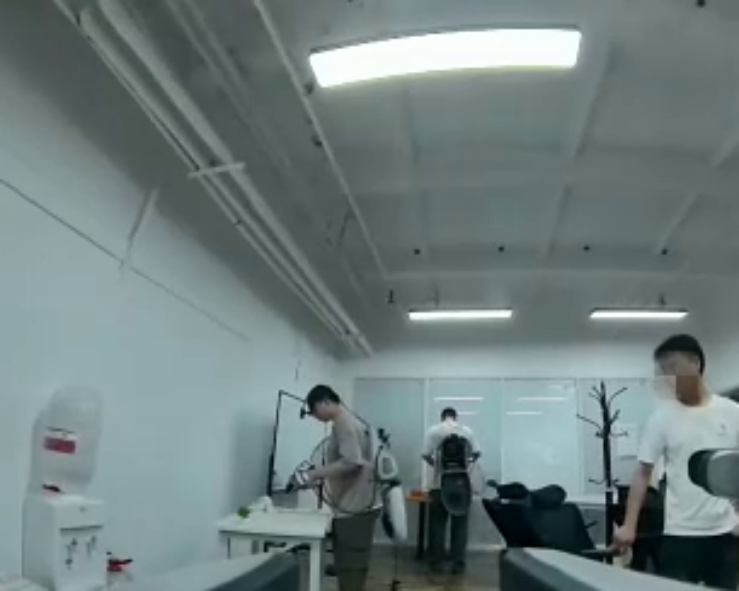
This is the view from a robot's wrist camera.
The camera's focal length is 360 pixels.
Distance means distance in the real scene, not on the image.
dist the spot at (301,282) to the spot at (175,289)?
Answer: 1.21 m
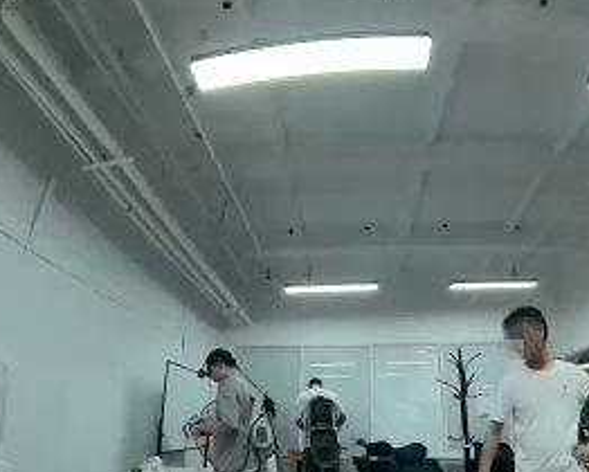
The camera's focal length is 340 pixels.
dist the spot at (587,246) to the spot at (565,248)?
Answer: 0.57 m
